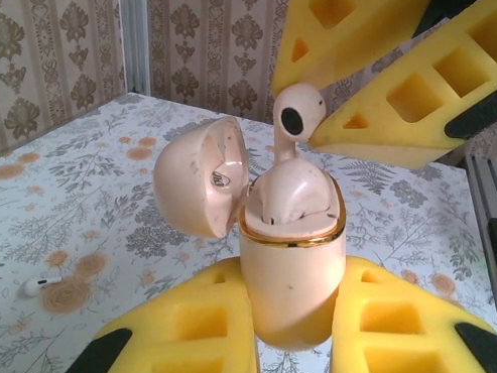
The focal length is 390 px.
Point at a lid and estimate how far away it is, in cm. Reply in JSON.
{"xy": [202, 174], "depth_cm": 7.3}
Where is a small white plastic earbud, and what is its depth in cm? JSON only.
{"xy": [33, 285], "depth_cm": 38.2}
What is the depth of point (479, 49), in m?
0.089
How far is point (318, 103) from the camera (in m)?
0.105
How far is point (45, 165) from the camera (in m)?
0.581
